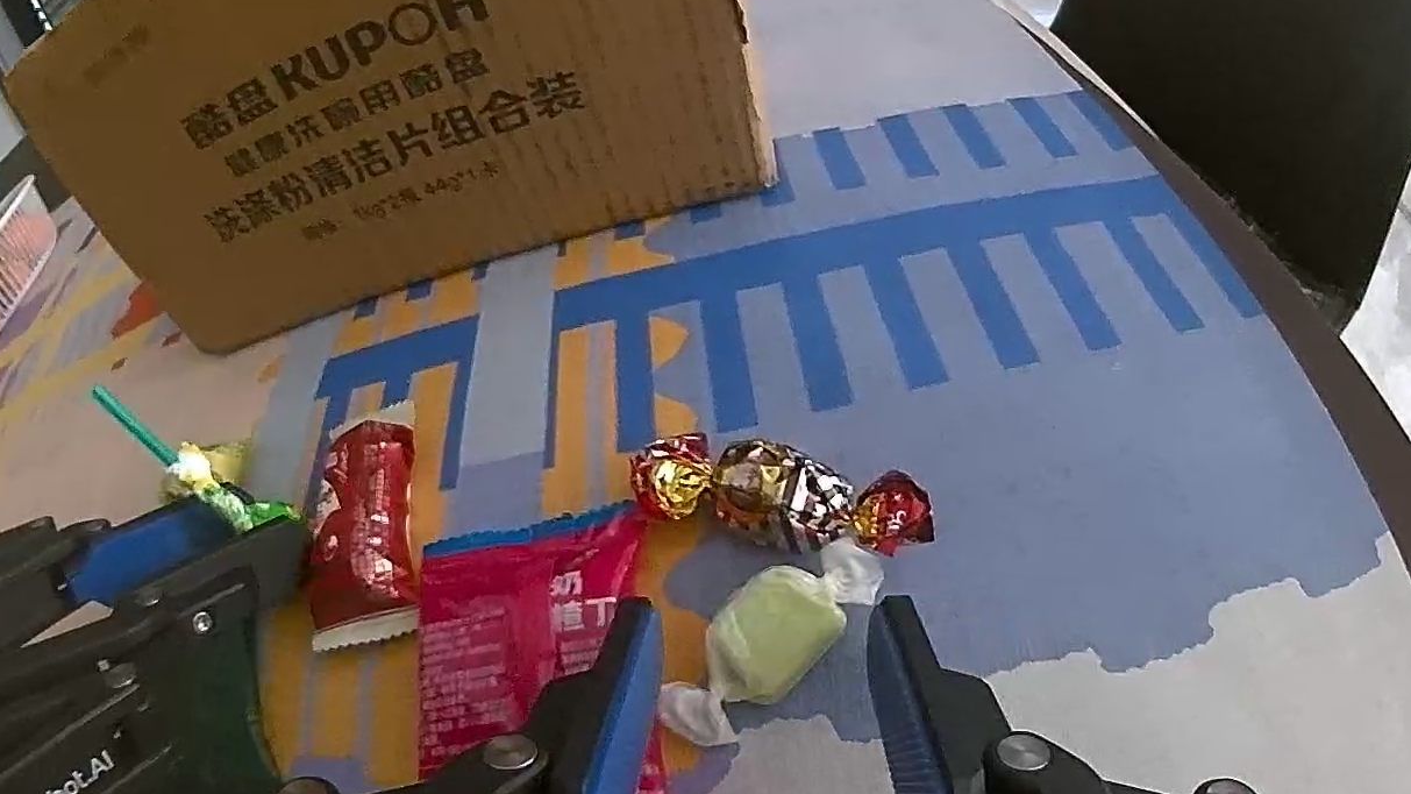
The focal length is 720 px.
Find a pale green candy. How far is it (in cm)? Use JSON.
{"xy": [783, 617], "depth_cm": 12.9}
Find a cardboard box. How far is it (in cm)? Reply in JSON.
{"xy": [453, 28], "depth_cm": 14.9}
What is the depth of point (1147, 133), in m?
0.208
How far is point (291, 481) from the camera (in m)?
0.182
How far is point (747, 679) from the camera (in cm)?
12.6
